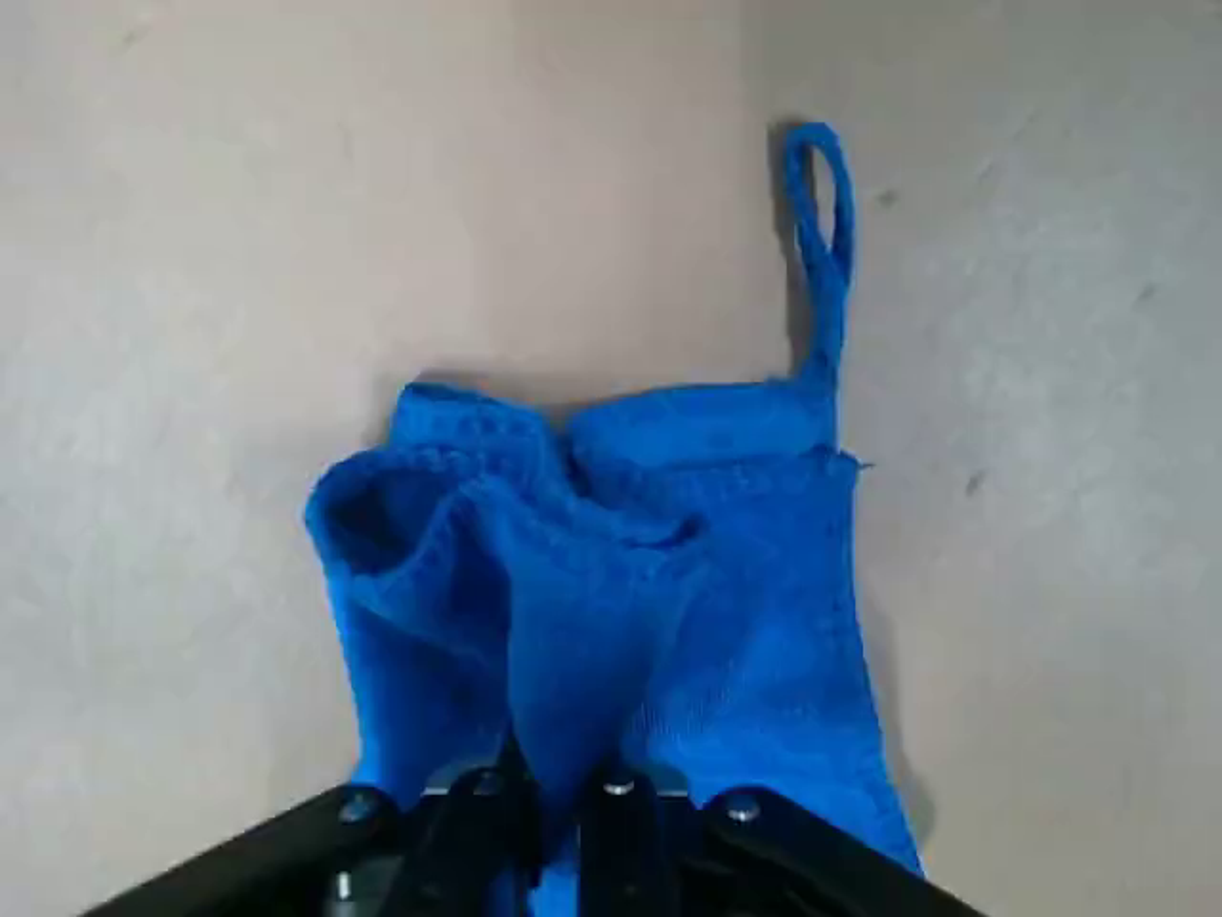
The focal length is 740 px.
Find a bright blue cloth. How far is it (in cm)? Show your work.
Location: (631, 581)
Opposite edges: (317, 550), (853, 497)
Apparent size = √((853 − 317)² + (550 − 497)²) = 539 px
True size ≈ 10.2 cm
Depth = focal length × true size / apparent size = 740 × 10.2 / 539 = 14.0 cm
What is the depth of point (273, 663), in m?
0.149
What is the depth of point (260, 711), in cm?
15.2
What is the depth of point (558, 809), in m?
0.119
